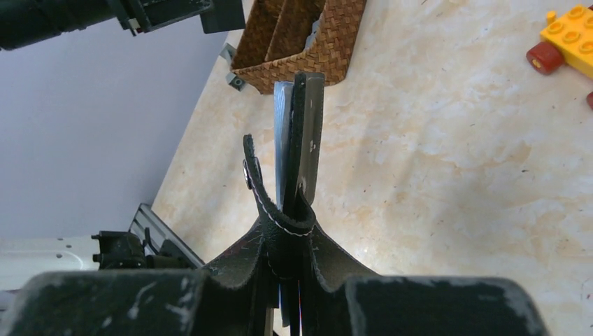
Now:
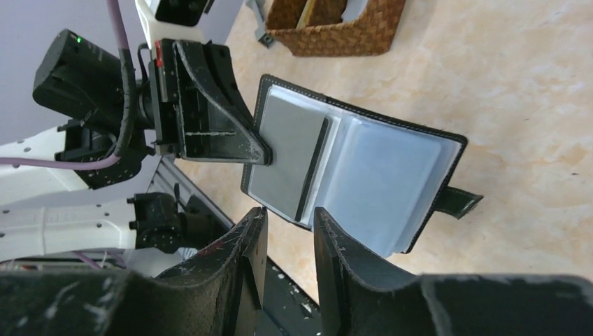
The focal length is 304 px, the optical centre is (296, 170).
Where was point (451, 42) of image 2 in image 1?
[398, 64]
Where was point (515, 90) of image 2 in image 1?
[459, 99]
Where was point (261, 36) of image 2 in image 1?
[231, 79]
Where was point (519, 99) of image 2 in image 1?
[464, 106]
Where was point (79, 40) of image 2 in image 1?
moved
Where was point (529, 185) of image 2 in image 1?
[483, 187]
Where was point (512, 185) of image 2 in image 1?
[468, 190]
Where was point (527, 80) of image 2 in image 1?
[468, 89]
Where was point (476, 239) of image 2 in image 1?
[440, 250]
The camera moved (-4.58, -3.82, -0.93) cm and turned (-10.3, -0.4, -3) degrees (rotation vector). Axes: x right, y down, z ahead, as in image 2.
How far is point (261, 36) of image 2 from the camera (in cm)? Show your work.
Same point in image 1: (231, 79)
Lens distortion: small
Corrected for the turn = (231, 79) rotated by (10.3, 0.4, 3) degrees = (235, 12)
Shift in x = 235 - 261 = -26 px
Pixels from centre = 235 - 296 = -61 px
Depth = (focal length × move right - pixels from centre × move ahead) / shift = (304 × (-4.58) - (-61) × (-0.93)) / (-26) = (-1392.32 - 56.73) / (-26) = -1449.05 / (-26) = 55.7 cm
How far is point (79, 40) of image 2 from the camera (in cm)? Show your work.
Same point in image 1: it moved, so can't triangulate
Estimated depth ≈ 26.3 cm
